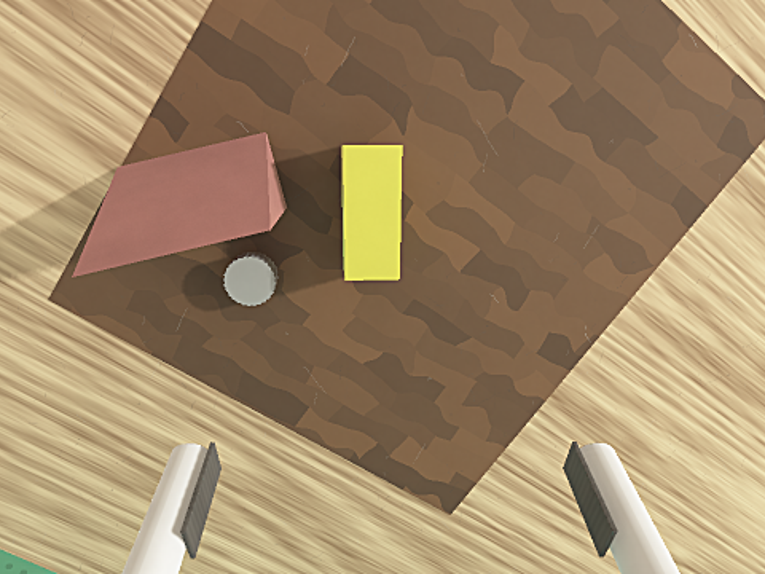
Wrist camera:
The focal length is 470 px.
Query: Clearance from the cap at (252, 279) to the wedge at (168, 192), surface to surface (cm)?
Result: ~2.1 cm
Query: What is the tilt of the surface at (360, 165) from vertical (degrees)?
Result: ~90 deg
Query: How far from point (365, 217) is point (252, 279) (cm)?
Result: ~8.2 cm
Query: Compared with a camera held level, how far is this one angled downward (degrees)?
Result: ~73 deg
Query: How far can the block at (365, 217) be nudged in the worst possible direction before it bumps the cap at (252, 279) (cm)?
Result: ~4.2 cm
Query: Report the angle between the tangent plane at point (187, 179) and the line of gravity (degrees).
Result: ~28 deg
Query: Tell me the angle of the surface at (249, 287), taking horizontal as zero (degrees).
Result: ~0 deg
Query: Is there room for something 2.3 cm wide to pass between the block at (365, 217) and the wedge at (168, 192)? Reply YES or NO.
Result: YES
